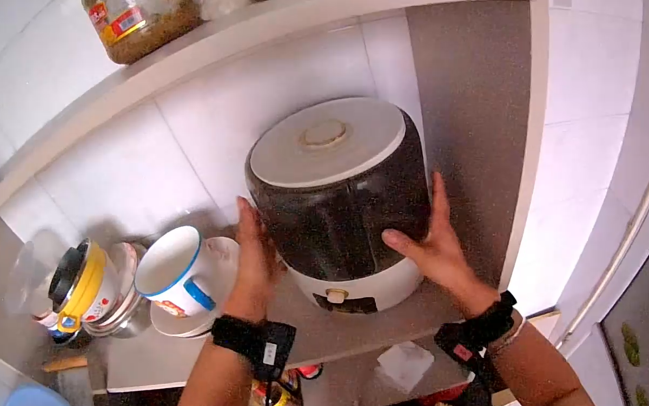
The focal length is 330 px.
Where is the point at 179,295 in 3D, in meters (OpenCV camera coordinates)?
(-0.222, 0.134, 0.456)

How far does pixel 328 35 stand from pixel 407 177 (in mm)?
244

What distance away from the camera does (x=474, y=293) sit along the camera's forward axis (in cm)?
34.0

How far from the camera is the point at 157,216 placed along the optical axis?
1.975ft

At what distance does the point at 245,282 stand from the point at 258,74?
31.5cm

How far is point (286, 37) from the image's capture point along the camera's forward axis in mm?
451

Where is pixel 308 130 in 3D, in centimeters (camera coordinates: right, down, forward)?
(-2.0, -9.2, 41.3)

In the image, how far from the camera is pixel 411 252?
0.353m

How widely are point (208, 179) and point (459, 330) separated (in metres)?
0.473

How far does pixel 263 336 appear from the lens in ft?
1.104

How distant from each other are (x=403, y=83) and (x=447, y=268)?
29.8 cm

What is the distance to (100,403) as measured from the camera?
1.593 ft

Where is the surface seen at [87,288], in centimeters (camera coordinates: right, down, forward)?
(-39.8, 12.5, 43.9)

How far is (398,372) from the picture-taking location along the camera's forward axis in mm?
636

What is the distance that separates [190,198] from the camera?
589 millimetres

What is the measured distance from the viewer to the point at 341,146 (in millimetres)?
370
